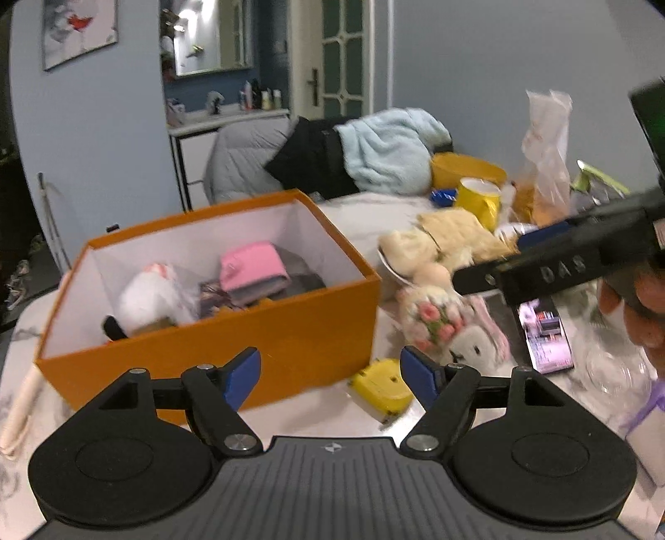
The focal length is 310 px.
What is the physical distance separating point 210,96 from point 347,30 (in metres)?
1.124

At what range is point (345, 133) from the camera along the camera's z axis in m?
0.706

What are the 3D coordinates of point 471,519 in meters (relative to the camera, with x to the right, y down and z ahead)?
(0.024, 0.041, 0.037)

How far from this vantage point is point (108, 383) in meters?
0.183

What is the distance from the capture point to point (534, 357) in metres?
0.278

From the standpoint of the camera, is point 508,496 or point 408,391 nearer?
point 508,496

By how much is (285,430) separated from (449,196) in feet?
1.750

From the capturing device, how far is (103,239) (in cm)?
30.9

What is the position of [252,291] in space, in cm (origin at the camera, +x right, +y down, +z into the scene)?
(-8.5, 1.4, 32.5)

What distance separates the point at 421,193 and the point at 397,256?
14.35 inches

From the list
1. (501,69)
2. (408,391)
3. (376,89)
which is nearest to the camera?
(408,391)

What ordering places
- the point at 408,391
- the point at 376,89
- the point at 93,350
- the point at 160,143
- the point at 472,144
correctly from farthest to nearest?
the point at 160,143, the point at 376,89, the point at 472,144, the point at 408,391, the point at 93,350

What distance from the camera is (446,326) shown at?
266 millimetres

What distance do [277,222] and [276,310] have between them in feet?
0.711

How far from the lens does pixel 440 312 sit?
266mm

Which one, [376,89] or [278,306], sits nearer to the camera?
[278,306]

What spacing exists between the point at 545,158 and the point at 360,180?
0.423m

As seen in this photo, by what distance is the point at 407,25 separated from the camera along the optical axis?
0.848 metres

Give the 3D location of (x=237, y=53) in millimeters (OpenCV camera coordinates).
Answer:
(-729, -1734, 1852)

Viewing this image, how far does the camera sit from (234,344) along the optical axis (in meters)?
0.210

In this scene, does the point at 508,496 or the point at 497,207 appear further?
the point at 497,207

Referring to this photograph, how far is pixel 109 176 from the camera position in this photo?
1.317m

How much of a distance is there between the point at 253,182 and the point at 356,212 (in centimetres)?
42.9
